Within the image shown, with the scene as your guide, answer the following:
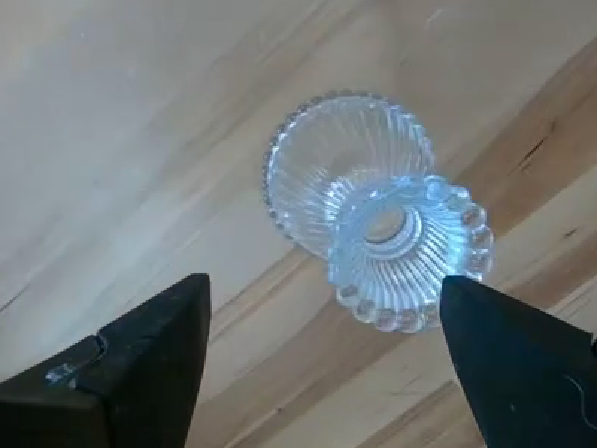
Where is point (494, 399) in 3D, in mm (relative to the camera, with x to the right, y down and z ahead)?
(35, 31, 86)

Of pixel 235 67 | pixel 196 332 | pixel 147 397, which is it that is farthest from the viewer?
pixel 235 67

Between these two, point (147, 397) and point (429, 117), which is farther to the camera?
point (429, 117)

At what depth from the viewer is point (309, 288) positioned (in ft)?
0.704

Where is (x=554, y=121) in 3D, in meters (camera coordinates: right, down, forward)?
(0.104, -0.042, 0.199)

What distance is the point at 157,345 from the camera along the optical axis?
0.244 ft

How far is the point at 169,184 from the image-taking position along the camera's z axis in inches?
7.76

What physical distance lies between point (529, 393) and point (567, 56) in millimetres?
163

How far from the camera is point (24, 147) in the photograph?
0.189 metres

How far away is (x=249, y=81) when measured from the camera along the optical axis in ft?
0.614

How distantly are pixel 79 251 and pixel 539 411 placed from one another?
18.4 cm

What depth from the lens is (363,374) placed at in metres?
0.229

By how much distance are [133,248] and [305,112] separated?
92 mm

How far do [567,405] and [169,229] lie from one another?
0.540 feet

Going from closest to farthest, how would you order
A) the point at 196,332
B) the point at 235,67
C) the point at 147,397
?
the point at 147,397 < the point at 196,332 < the point at 235,67

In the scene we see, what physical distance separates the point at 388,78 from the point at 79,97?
4.76 inches

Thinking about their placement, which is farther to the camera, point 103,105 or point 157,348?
point 103,105

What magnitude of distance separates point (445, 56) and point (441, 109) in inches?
0.81

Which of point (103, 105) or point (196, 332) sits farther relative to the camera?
point (103, 105)

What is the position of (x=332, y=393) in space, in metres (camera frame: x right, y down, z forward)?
(0.016, 0.081, 0.231)

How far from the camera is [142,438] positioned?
7.0 centimetres

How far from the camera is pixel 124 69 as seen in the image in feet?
0.601

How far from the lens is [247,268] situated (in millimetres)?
210
